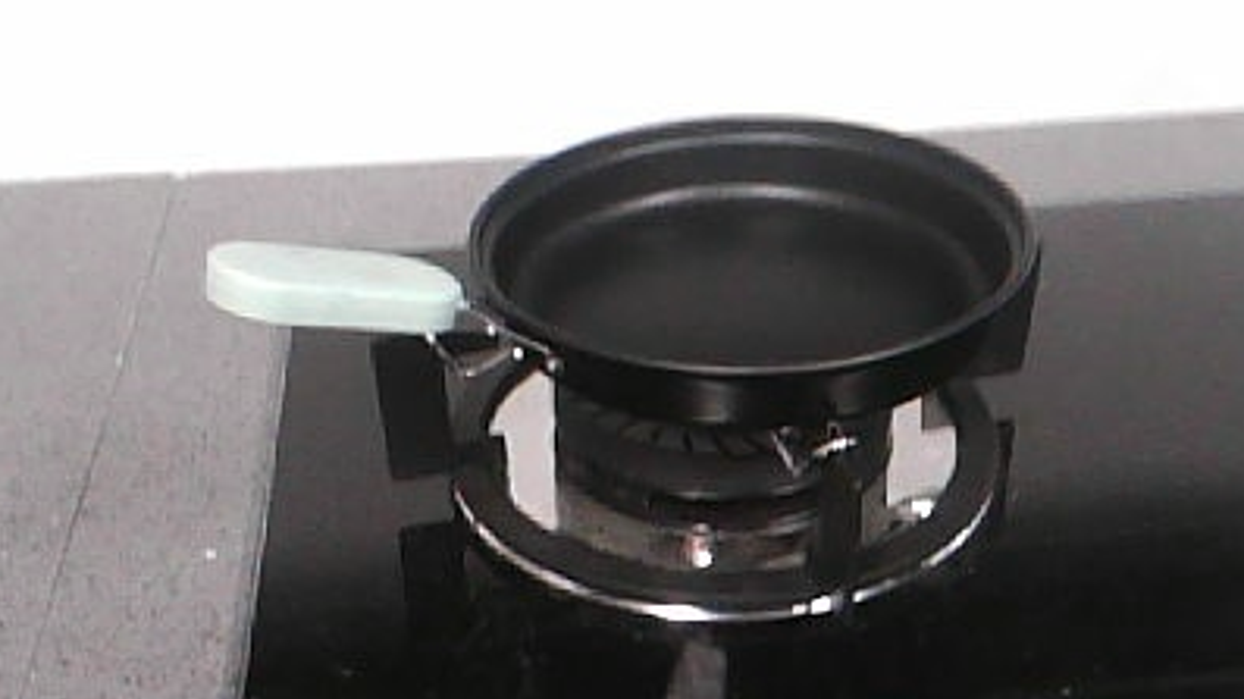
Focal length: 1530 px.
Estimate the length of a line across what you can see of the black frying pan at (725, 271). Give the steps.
Actual span ~ 22.1 cm
Edges: (211, 272), (1035, 272)
Apparent span = 1035 - 211 = 824 px
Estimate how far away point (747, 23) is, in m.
0.714
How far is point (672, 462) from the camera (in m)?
0.456
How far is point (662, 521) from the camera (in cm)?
45.9
